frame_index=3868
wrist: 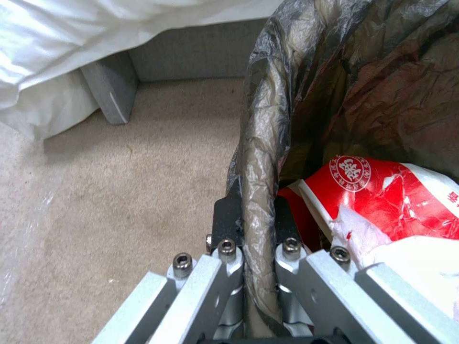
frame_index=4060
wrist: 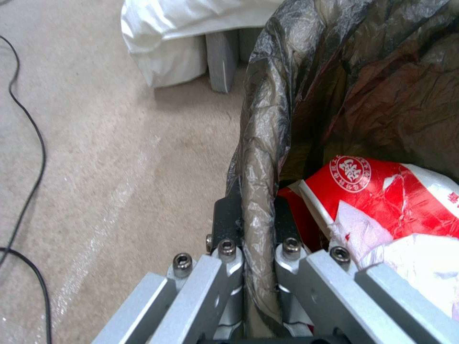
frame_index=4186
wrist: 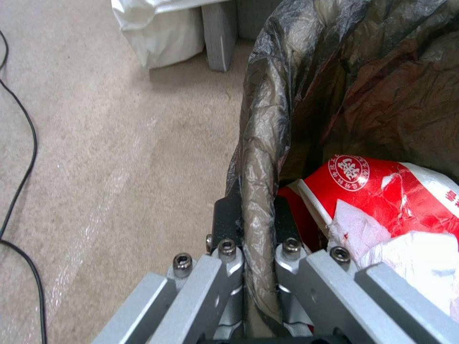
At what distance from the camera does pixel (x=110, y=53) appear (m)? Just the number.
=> 0.784
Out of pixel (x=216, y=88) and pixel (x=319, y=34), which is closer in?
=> pixel (x=319, y=34)
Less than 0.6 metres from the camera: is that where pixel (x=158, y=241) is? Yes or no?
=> Yes
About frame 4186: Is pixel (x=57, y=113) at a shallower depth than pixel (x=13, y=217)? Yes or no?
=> No
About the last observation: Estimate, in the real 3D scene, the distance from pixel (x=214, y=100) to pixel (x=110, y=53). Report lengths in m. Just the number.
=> 0.422
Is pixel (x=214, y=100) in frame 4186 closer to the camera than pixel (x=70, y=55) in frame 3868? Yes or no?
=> No
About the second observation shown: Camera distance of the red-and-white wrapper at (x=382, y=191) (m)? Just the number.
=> 0.205
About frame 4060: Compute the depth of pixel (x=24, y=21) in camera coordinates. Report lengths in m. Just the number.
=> 1.042
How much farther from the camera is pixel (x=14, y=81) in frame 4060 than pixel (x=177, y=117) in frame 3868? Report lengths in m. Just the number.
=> 0.180
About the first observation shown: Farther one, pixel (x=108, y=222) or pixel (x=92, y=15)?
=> pixel (x=108, y=222)
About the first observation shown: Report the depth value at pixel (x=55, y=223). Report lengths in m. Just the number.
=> 0.529
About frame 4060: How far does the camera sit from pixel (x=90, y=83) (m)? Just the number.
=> 0.802
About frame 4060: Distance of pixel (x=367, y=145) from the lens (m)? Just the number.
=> 0.231
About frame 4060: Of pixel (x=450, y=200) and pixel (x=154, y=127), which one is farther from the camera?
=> pixel (x=154, y=127)
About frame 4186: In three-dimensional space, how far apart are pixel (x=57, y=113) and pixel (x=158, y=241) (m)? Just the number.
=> 0.471
